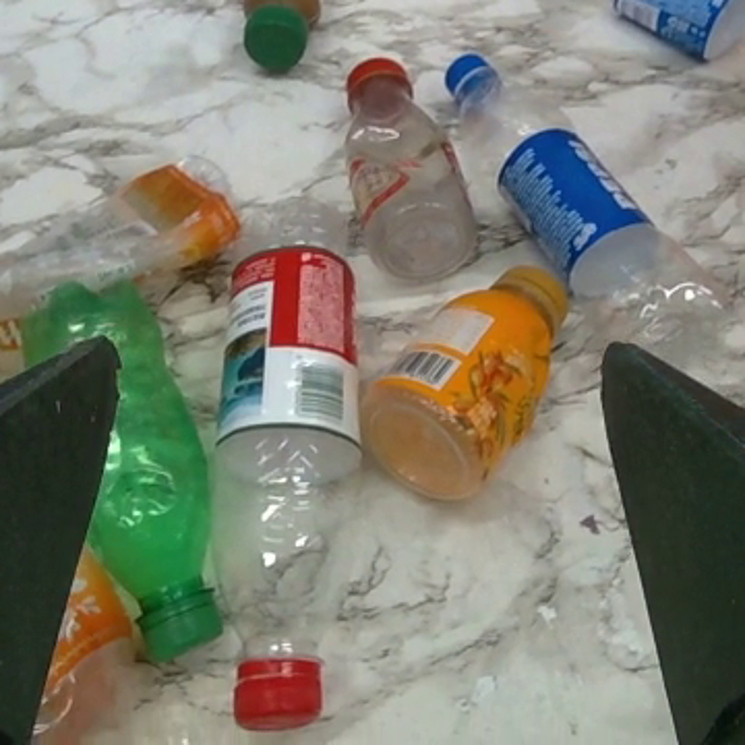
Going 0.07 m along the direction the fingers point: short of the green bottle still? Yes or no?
no
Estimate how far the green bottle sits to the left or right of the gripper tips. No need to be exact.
left by 0.09 m
